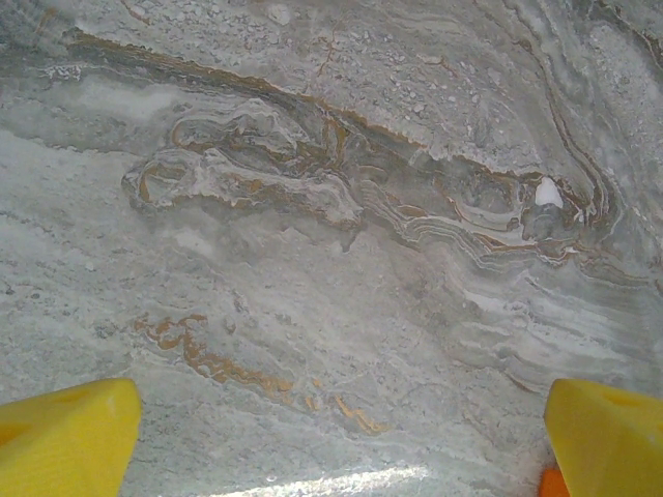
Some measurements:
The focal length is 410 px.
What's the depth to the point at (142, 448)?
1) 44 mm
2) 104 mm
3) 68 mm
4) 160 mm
4)

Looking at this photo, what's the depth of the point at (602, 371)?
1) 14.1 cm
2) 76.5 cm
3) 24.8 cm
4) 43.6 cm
3)

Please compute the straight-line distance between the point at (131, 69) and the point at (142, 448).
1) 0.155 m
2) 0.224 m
1)

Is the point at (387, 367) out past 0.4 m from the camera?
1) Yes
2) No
2)

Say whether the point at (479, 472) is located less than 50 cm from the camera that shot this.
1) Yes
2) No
1)

